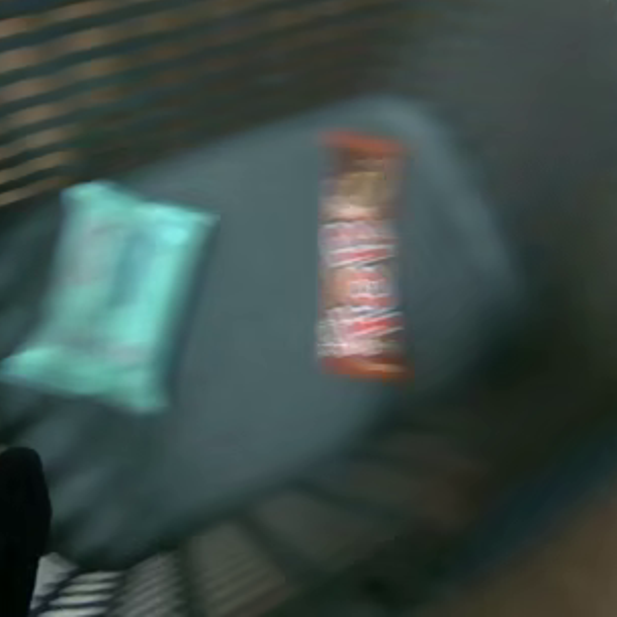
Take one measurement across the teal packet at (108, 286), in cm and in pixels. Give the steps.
Real size ≈ 13.1 cm
Edges: (79, 396), (133, 194)
Size in the image = √((133 - 79)² + (396 - 194)²) = 209 px
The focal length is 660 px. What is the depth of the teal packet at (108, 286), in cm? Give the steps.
Distance from the camera = focal length × real size / size in the image = 660 × 13.1 / 209 = 41.4 cm
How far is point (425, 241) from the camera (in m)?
0.482
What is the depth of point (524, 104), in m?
0.403
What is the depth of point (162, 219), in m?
0.429
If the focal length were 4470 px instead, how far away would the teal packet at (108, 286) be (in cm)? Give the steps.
Distance from the camera = focal length × real size / size in the image = 4470 × 13.1 / 209 = 280.2 cm
